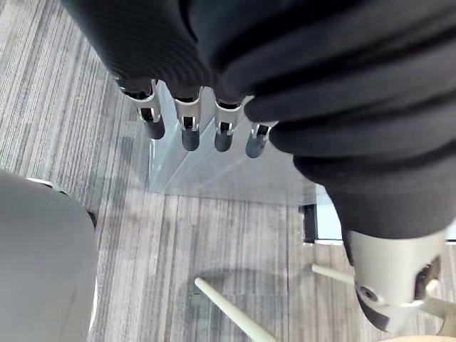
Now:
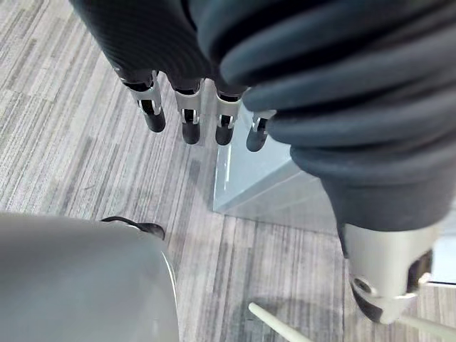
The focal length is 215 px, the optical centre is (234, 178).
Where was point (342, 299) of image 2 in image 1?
[286, 263]
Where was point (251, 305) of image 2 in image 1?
[197, 280]
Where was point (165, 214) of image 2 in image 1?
[95, 199]
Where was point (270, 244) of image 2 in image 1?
[215, 219]
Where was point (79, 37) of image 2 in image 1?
out of view
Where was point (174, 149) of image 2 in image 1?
[100, 125]
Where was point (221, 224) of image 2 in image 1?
[162, 204]
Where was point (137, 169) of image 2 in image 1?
[56, 150]
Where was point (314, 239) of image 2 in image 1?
[259, 209]
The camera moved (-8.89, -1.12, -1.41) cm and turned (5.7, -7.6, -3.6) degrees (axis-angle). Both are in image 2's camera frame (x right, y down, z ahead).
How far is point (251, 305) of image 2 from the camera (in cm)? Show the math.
Same point in image 1: (197, 280)
Lens distortion: small
Without the rotation = (197, 280) rotated by (-5.7, 7.6, 3.6) degrees = (217, 304)
Disparity in x = 217 - 251 = -34 px
Pixels from centre = 217 - 234 = -17 px
Depth = (focal length * move right - pixels from centre * move ahead) / disparity = (215 * (-8.89) - (-17) * (-1.41)) / (-34) = (-1911.35 - 23.97) / (-34) = -1935.32 / (-34) = 56.9 cm
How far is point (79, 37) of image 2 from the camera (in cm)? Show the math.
Same point in image 1: out of view, so can't triangulate
Estimated depth ~ 65.1 cm
